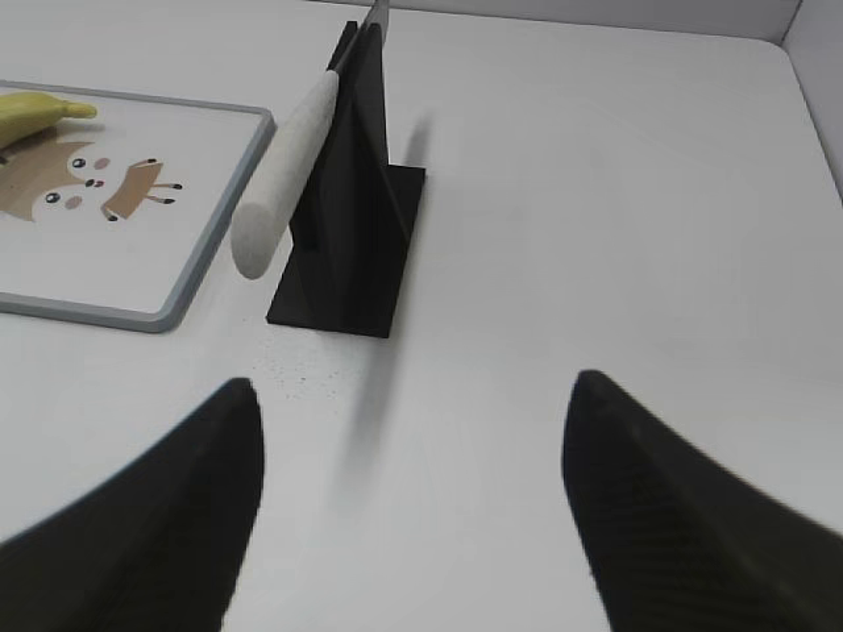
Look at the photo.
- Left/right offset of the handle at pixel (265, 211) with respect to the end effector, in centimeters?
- For the handle at pixel (265, 211): 5.9 cm left.
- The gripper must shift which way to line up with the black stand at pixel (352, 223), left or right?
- For the black stand at pixel (352, 223), it's left.
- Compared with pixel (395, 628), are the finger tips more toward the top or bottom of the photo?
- The finger tips are closer to the top edge than pixel (395, 628).
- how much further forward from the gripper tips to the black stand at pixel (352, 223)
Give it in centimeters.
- Around 26.7 cm to go.
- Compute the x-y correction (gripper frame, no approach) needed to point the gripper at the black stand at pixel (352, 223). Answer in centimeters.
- Shift 3.4 cm left and 4.8 cm down.
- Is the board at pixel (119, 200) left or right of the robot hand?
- From what I can see, left.
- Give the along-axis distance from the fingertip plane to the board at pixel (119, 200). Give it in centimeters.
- Still 36.0 cm.
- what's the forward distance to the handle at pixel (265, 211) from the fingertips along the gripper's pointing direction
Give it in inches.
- 6.0 in along the approach axis.
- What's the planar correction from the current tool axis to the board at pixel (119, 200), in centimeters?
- Move 20.9 cm left and 6.1 cm down.
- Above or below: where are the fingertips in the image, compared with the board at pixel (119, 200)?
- The fingertips appear below the board at pixel (119, 200) in the image.
